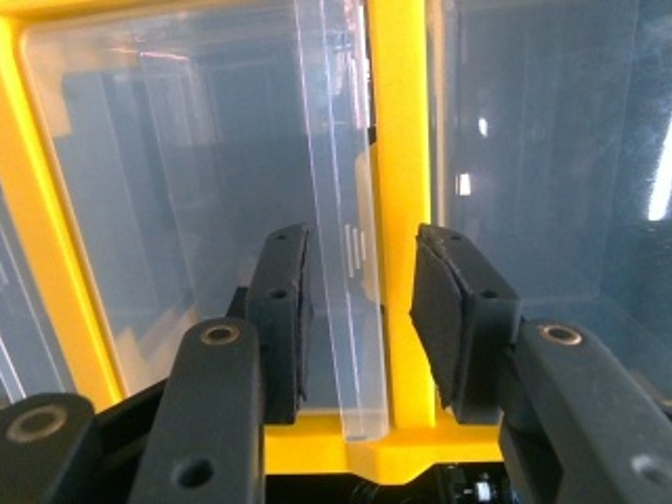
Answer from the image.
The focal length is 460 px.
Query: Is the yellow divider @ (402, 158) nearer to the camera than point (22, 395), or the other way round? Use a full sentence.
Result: Checking point (22, 395) against the yellow divider @ (402, 158), the one with less depth is the yellow divider @ (402, 158).
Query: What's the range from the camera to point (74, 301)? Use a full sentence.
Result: The camera sees point (74, 301) at a depth of 12.5 cm.
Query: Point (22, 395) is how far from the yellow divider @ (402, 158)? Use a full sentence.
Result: The vector from the yellow divider @ (402, 158) to point (22, 395) has a length of 12.8 cm.
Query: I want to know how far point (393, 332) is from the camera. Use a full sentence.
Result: From the viewpoint of this photo, point (393, 332) is 12.4 cm away.
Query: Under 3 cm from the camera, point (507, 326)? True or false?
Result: False.
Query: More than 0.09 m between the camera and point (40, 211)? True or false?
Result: True.
